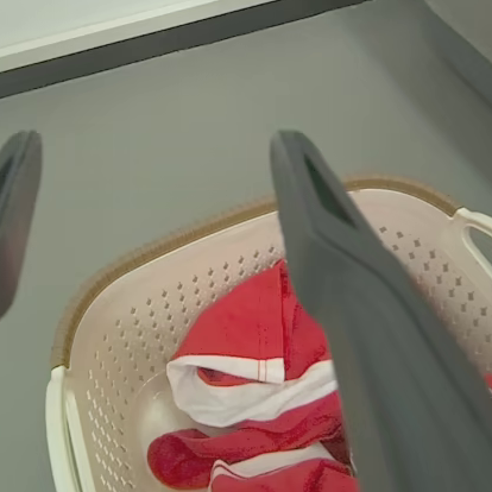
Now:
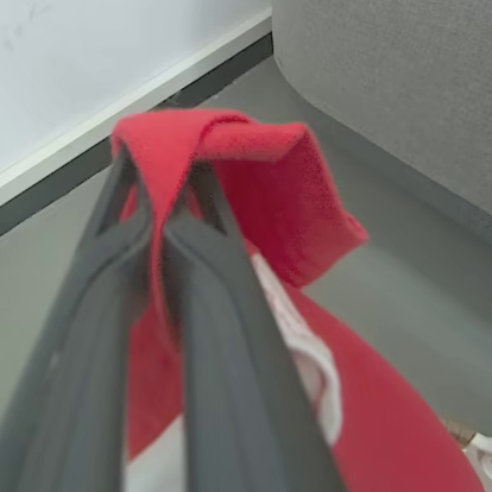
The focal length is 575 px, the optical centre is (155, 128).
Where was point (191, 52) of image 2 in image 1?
out of view
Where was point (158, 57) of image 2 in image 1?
out of view
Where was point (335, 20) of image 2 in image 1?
out of view
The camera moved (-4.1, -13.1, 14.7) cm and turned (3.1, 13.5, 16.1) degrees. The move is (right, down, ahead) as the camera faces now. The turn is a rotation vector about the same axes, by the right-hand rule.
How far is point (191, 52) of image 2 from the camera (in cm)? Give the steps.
Match in image 1: out of view, so can't triangulate
Depth by eye ≈ 63.8 cm
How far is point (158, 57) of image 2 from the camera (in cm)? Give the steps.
Match in image 1: out of view, so can't triangulate
Depth by eye ≈ 60.9 cm
